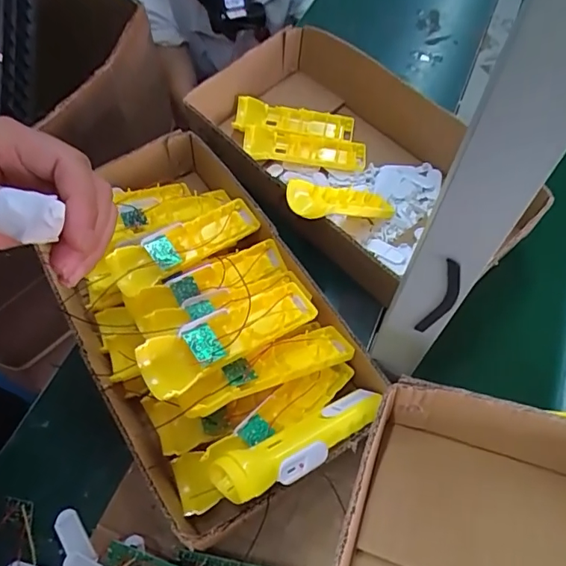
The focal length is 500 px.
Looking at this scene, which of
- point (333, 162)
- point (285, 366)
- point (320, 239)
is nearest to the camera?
point (285, 366)

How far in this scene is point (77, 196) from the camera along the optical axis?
225 mm

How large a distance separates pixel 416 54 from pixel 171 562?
0.76 metres

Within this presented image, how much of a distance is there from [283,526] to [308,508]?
2.8 centimetres

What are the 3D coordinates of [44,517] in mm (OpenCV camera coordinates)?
(-221, 217, 460)

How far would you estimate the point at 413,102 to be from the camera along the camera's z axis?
59.9 cm

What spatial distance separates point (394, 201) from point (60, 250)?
0.49m

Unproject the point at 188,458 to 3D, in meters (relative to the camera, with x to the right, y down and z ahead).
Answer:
(-0.087, 0.162, 0.457)

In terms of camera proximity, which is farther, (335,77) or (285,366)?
(335,77)

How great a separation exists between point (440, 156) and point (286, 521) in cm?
51.4

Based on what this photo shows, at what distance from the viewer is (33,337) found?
0.86 m

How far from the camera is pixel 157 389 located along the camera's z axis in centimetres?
40.6

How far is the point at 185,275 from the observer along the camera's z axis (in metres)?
0.48

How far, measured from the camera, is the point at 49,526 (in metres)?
0.46

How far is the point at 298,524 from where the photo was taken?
455 millimetres

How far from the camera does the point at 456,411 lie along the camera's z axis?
1.189 feet

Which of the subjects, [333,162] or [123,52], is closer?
[333,162]

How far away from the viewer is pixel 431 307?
0.35 meters

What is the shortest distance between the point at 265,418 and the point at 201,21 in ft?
2.68

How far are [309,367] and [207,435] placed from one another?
11.1 cm

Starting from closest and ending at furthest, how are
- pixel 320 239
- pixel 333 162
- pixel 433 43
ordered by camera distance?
pixel 320 239, pixel 333 162, pixel 433 43

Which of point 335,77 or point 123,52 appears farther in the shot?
point 123,52

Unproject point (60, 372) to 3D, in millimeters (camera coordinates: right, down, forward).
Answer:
(-228, 92, 511)
